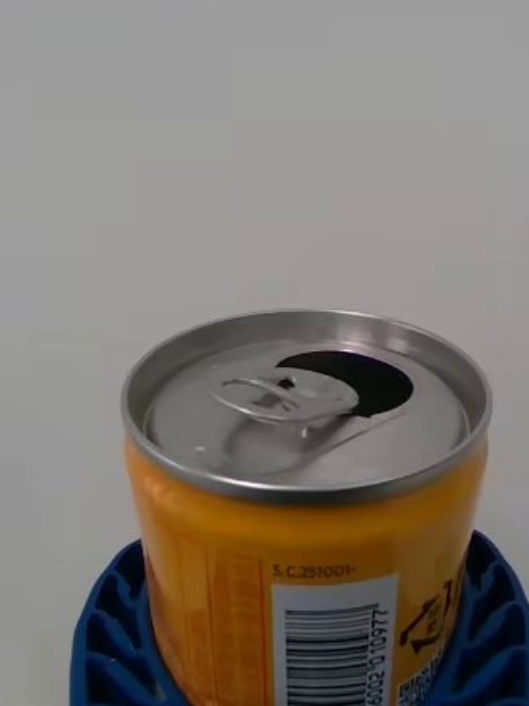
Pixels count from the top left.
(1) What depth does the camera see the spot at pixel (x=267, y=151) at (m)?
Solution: Maybe 0.244 meters.
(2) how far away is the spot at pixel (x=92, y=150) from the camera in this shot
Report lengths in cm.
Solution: Somewhere near 25.8 centimeters.
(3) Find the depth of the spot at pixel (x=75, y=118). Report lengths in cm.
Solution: Looks like 25.7 centimeters.
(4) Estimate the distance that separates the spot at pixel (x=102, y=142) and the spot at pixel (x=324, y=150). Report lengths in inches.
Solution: Roughly 3.6 inches in a straight line.
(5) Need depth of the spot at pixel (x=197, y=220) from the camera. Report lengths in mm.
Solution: I'd estimate 256 millimeters.
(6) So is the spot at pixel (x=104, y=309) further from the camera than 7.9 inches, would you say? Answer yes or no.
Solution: yes
